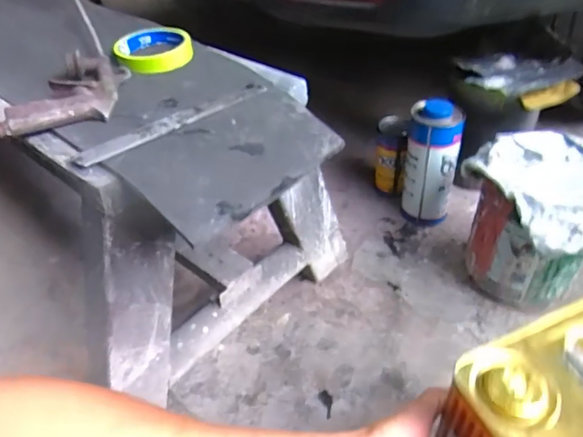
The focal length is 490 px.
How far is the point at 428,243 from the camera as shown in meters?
0.810

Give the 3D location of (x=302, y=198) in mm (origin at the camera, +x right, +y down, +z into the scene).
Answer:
(15, -26, 651)

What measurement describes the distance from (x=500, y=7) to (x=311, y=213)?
38.1 cm

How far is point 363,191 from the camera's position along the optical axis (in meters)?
0.958

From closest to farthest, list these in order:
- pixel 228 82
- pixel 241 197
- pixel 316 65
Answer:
pixel 241 197, pixel 228 82, pixel 316 65

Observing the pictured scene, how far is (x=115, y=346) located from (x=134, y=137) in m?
0.211

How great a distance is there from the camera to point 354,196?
93.7 centimetres

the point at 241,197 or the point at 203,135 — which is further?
the point at 203,135

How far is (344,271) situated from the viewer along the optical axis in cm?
78.7

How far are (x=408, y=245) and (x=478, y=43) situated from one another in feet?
1.308

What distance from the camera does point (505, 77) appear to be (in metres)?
0.773

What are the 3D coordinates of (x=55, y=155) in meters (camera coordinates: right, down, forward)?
(-0.212, -0.056, 0.458)

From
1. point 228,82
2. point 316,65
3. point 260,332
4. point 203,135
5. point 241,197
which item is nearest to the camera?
point 241,197

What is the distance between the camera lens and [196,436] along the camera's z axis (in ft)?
1.051

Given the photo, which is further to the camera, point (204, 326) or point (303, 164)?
point (204, 326)

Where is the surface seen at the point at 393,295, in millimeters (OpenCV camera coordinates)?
(157, 118, 743)

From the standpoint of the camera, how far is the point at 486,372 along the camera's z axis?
361 mm

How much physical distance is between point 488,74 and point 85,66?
58.2 cm

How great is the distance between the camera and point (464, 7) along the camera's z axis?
0.648m

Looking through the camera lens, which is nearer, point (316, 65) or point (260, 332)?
point (260, 332)

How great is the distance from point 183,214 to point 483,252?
18.91 inches

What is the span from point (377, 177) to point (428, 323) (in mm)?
313

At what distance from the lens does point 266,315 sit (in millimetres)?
722
